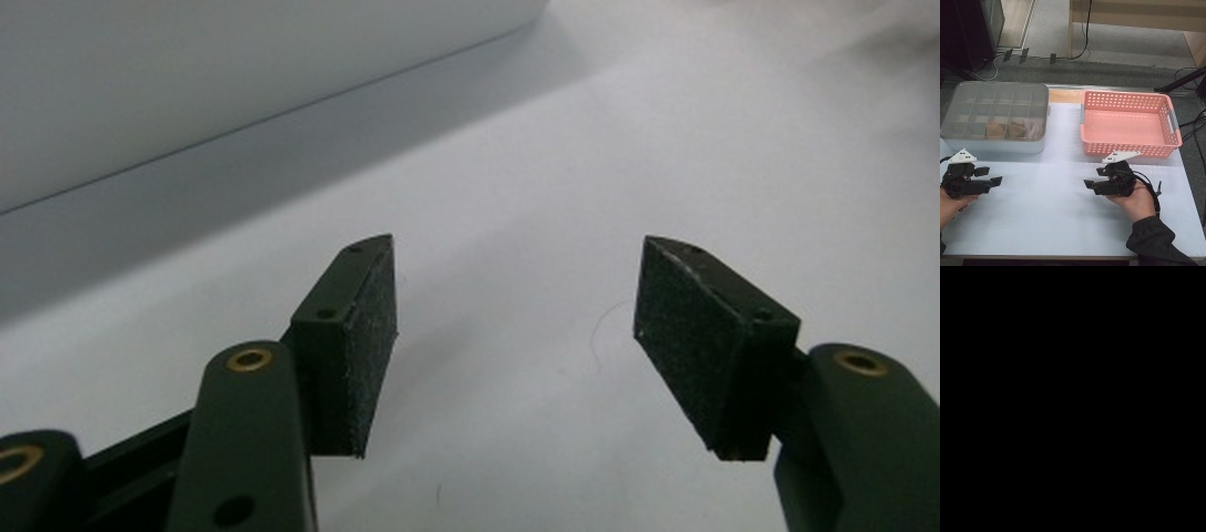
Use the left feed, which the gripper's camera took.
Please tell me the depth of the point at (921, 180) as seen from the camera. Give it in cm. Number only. 21.5
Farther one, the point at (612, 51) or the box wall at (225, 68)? point at (612, 51)
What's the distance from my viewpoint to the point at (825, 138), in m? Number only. 0.214
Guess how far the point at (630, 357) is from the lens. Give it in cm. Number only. 14.7
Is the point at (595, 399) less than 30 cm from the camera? Yes.
